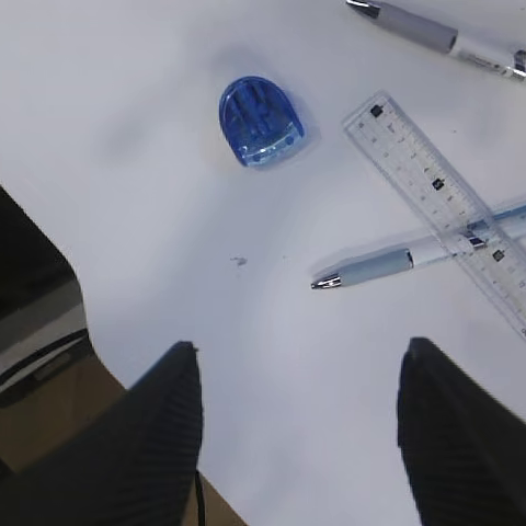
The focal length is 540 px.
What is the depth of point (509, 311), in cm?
30.2
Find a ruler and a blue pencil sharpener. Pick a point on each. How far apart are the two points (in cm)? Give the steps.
Ruler: pixel (384, 134), depth ≈ 28.0 cm
Blue pencil sharpener: pixel (262, 128), depth ≈ 26.0 cm
Gap in the image plane ≈ 6.2 cm
Depth gap = 28.0 - 26.0 = 2.0 cm
Distance = sqrt(gap in the image plane^2 + depth gap^2) = sqrt(6.2^2 + 2.0^2) = 6.5 cm
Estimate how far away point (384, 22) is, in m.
0.263
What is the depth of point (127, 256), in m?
0.288
